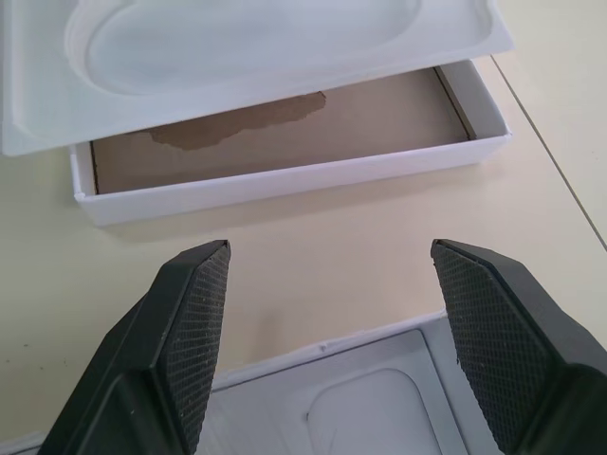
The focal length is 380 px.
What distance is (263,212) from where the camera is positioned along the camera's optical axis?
0.519ft

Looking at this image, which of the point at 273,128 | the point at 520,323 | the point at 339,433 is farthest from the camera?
the point at 273,128

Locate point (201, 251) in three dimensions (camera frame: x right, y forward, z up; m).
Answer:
(-0.023, 0.088, -0.006)

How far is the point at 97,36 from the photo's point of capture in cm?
15.7

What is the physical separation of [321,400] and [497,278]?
0.275 ft

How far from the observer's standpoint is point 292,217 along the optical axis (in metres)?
0.159

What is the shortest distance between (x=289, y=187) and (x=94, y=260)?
0.082 meters

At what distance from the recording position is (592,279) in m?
0.183

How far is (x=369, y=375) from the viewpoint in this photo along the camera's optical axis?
0.455ft

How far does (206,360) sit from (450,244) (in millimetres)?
64

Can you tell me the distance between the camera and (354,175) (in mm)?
169

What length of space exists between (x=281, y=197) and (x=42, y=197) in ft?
0.311

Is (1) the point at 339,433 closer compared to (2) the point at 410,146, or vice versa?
(1) the point at 339,433

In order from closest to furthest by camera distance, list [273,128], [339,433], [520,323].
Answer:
[520,323], [339,433], [273,128]

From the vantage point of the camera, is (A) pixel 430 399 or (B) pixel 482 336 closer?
(B) pixel 482 336

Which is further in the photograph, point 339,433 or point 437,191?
point 437,191

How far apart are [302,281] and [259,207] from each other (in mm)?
37

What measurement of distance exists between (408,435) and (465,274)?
0.083 meters

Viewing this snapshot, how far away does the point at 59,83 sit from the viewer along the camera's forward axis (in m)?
0.142

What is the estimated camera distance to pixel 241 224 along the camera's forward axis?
0.154 meters

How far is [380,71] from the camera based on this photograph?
14.8 cm

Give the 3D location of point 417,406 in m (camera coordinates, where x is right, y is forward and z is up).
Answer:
(0.045, 0.139, -0.067)

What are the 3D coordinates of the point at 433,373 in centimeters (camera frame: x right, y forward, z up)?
(5.3, 14.5, -5.7)
